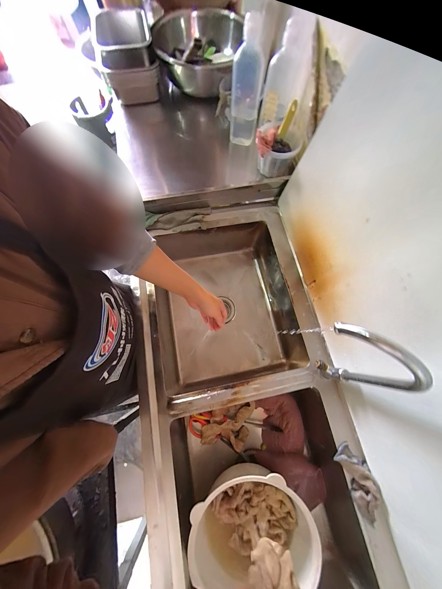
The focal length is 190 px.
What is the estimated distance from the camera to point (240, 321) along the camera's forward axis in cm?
77.1

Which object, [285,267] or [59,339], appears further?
[285,267]

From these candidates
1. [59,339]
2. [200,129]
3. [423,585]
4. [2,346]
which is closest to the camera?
[2,346]

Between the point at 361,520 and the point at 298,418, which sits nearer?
the point at 361,520

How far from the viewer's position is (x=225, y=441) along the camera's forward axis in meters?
0.635

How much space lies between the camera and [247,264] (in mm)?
822

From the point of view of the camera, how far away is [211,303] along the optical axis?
44.2 centimetres

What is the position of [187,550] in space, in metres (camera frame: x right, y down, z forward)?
(-0.078, 0.601, 0.450)

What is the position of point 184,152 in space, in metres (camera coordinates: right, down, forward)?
(-0.176, -0.675, 0.915)

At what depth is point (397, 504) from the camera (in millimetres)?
411

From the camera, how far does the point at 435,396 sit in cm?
31.8

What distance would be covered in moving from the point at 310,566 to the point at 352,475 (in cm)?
23.3

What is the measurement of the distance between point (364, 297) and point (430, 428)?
0.805ft

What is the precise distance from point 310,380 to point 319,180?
604mm

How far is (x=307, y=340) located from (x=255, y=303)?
0.909ft

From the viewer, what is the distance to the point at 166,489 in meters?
0.457

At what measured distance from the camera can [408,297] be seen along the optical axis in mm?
323

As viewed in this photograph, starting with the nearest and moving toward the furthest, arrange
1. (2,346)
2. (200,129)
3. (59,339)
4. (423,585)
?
(2,346)
(59,339)
(423,585)
(200,129)

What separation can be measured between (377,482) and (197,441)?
488 millimetres

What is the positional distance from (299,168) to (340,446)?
0.757m

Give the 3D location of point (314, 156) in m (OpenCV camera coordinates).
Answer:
(0.258, -0.381, 0.531)

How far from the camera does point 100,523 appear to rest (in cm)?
52.2
